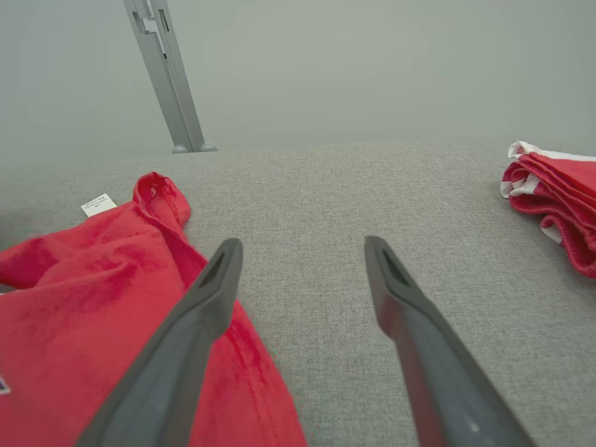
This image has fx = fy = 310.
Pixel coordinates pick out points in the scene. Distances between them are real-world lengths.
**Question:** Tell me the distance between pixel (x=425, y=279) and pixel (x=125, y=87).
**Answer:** Approx. 684 millimetres.

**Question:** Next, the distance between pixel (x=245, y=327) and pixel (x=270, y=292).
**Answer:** Approx. 38 millimetres.

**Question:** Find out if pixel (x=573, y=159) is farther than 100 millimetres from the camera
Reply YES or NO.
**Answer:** YES.

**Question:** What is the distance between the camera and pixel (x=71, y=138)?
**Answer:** Approx. 688 millimetres.

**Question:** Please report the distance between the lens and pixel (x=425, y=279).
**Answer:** Approx. 212 millimetres.

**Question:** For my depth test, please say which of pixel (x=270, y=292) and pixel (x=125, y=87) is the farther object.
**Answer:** Pixel (x=125, y=87).

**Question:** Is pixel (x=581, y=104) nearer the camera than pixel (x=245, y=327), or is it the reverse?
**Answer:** Pixel (x=245, y=327).

